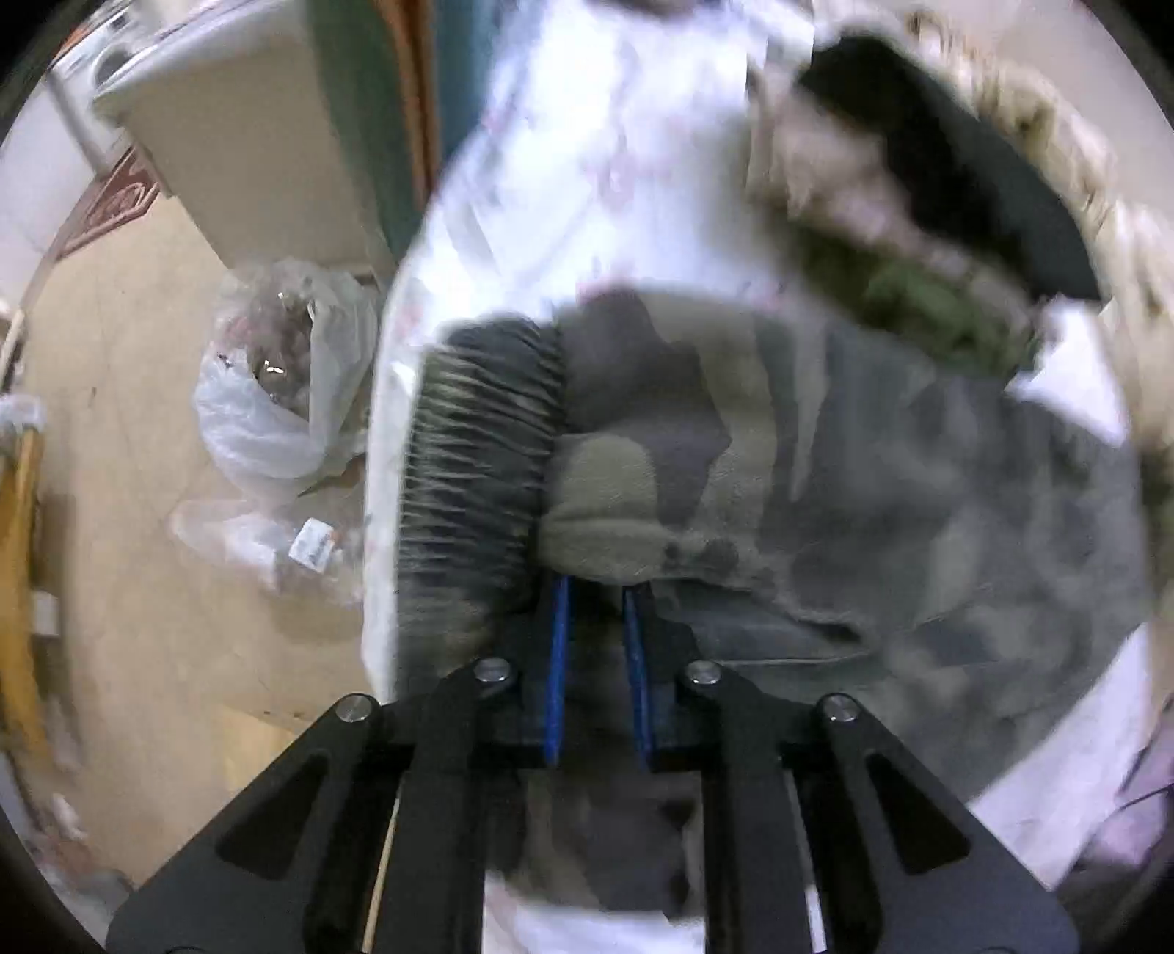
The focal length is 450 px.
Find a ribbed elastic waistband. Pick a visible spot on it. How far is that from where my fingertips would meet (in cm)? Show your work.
Where the fingertips would meet: at (589, 590), depth ≈ 13.1 cm
Ribbed elastic waistband: at (478, 470), depth ≈ 11.5 cm
Forward = object depth − fingertip depth = 11.5 − 13.1 = -1.6 cm
Right of the fingertips ≈ -2.9 cm
Down from the fingertips ≈ -3.5 cm
Straight-line distance = √(forward² + right² + down²) = √((-1.6)² + (-2.9)² + (-3.5)²) = 4.8 cm
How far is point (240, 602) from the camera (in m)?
0.518
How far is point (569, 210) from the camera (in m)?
0.182
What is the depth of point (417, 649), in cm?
10.4
